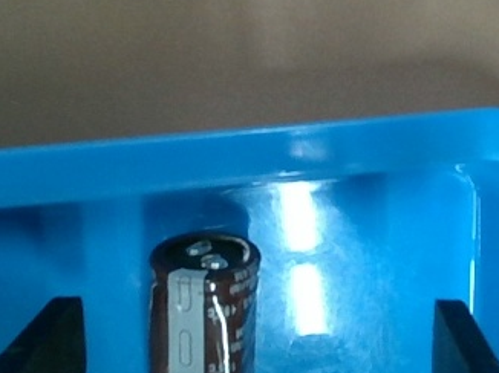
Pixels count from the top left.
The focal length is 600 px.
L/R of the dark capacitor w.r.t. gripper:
left
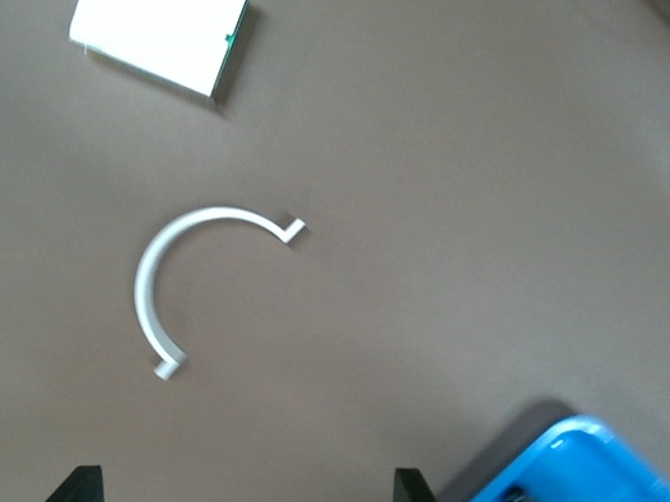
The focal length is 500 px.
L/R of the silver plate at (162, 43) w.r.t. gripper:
left
